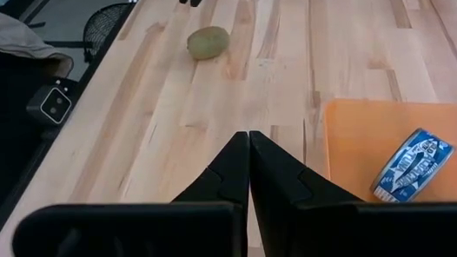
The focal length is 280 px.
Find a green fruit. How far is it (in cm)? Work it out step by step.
Location: (208, 42)
Edges: (187, 49), (229, 36)
Apparent size = √((229 - 187)² + (49 - 36)²) = 44 px
Real size ≈ 7.8 cm
Depth = focal length × real size / apparent size = 280 × 7.8 / 44 = 49.6 cm
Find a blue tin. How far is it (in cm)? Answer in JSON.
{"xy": [413, 164], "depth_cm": 24.8}
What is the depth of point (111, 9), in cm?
112.6
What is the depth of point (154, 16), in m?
0.587
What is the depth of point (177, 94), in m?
0.446
